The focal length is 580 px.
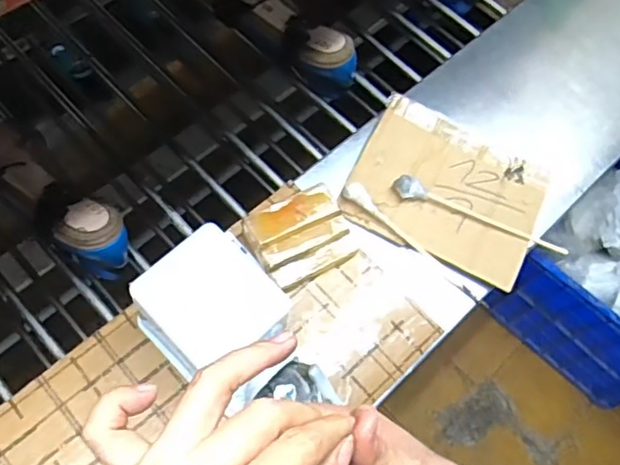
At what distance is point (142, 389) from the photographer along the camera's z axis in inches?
8.89

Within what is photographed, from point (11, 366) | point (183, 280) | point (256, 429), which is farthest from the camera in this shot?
point (11, 366)

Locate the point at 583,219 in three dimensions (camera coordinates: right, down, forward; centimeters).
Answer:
(57.0, -2.6, 126.0)

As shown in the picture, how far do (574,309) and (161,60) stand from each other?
1.030 meters

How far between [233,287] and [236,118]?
2.425ft

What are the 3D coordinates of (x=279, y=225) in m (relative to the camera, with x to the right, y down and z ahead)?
(-0.032, -0.007, 0.593)

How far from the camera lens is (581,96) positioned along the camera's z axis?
2.582 feet

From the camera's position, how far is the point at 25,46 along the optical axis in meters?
1.082

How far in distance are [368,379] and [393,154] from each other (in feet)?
0.881

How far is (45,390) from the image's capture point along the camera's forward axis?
1.730 ft

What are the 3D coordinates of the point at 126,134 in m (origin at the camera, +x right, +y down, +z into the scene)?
(-0.346, -0.185, 1.070)

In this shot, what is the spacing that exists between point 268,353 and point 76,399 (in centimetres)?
36.2

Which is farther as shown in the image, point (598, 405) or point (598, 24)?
point (598, 405)

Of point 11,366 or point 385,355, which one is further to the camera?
point 11,366

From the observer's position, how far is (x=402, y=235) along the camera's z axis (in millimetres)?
644

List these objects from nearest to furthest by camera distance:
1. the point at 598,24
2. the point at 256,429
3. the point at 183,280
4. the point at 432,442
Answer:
the point at 256,429, the point at 183,280, the point at 598,24, the point at 432,442

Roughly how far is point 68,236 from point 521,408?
4.008 ft

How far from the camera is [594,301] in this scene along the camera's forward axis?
3.934 ft

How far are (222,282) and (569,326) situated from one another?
3.538ft

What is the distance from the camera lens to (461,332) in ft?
4.868

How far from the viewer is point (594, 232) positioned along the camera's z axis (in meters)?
1.261

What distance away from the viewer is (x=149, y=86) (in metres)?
1.116

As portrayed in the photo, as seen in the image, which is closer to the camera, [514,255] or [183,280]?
[183,280]
